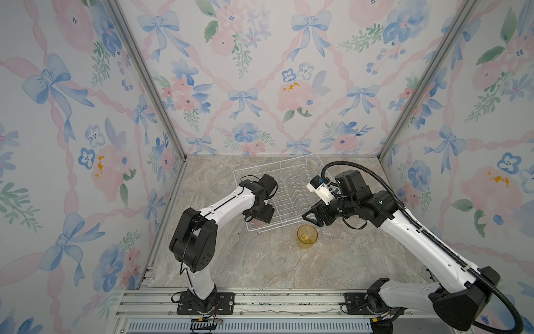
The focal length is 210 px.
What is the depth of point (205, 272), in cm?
57.2
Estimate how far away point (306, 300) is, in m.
0.77
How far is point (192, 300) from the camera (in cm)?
69.3
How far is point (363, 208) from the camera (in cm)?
51.7
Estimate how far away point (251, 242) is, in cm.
90.6
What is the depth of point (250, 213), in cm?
80.7
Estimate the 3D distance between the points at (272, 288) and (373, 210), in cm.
51.5
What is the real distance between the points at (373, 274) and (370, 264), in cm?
3.8
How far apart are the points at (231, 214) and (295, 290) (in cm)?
46.3
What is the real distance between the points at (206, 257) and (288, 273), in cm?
44.5
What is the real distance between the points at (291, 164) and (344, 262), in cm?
57.4
